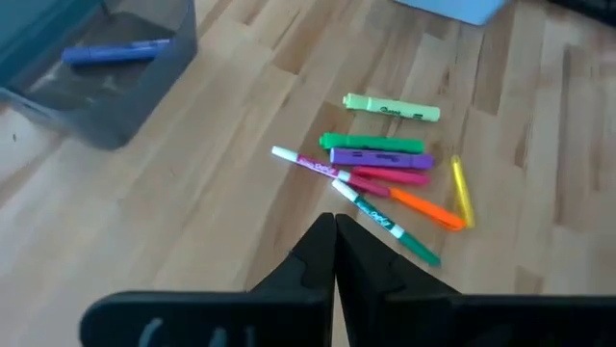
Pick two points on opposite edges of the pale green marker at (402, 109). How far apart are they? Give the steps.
True size ≈ 12.2 cm
Opposite edges: (343, 100), (439, 115)
Size in the image = √((439 − 343)² + (115 − 100)²) = 97 px
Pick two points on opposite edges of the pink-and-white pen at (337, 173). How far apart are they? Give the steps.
True size ≈ 13.7 cm
Opposite edges: (273, 148), (389, 194)
Size in the image = √((389 − 273)² + (194 − 148)²) = 125 px
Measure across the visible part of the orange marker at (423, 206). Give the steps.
True size ≈ 8.8 cm
Opposite edges: (390, 189), (462, 227)
Size in the image = √((462 − 390)² + (227 − 189)²) = 81 px
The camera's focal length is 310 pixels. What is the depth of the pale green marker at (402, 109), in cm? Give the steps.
Depth = focal length × true size ÷ size in the image = 310 × 12.2 ÷ 97 = 39.0 cm
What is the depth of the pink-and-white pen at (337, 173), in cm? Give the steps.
Depth = focal length × true size ÷ size in the image = 310 × 13.7 ÷ 125 = 34.0 cm
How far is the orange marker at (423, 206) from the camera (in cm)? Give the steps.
Depth = focal length × true size ÷ size in the image = 310 × 8.8 ÷ 81 = 33.7 cm
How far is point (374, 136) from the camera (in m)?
0.375
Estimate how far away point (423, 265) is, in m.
0.321
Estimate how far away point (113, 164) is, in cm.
31.4
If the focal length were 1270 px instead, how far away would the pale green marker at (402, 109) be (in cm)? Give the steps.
Depth = focal length × true size ÷ size in the image = 1270 × 12.2 ÷ 97 = 159.7 cm
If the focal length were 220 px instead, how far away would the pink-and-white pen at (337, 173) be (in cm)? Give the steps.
Depth = focal length × true size ÷ size in the image = 220 × 13.7 ÷ 125 = 24.1 cm
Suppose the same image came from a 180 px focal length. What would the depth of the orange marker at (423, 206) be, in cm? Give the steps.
Depth = focal length × true size ÷ size in the image = 180 × 8.8 ÷ 81 = 19.6 cm
